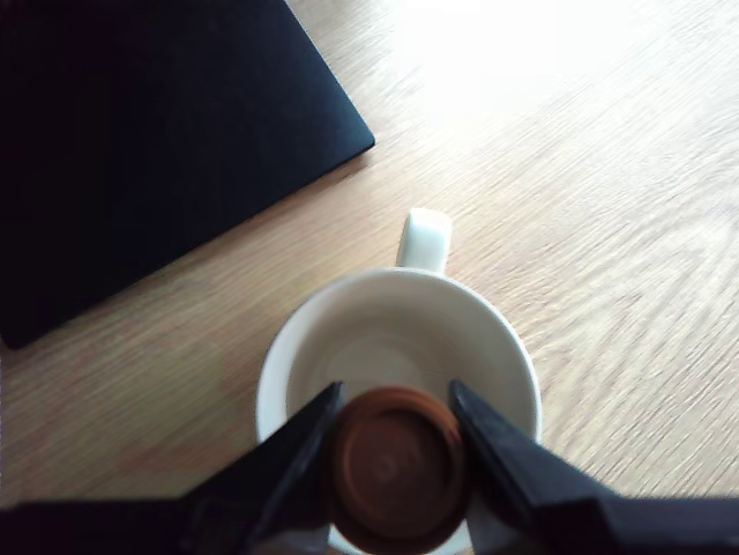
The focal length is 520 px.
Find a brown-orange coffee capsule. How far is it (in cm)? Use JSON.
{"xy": [398, 468], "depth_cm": 9.4}
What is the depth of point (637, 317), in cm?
23.9
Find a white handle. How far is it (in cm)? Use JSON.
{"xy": [424, 239], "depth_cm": 17.0}
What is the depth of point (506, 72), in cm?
26.1
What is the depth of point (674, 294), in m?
0.242
